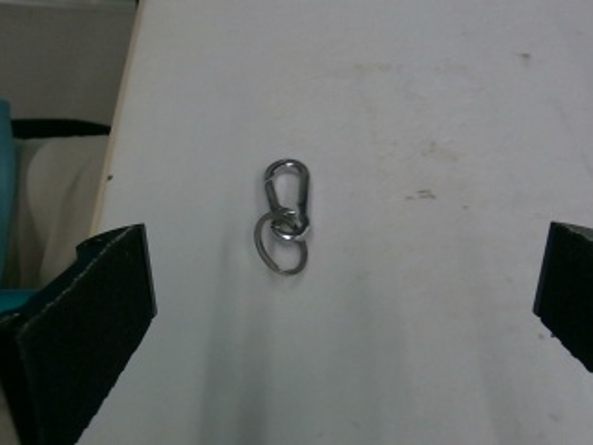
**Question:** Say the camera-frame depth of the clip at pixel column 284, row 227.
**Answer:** ~19.3 centimetres

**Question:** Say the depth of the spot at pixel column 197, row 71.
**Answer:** ~24.6 centimetres

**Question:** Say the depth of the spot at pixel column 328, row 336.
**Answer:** ~17.1 centimetres

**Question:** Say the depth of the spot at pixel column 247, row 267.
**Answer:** ~18.5 centimetres

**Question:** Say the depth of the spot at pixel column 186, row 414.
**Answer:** ~15.4 centimetres

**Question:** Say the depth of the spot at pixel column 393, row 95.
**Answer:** ~24.5 centimetres

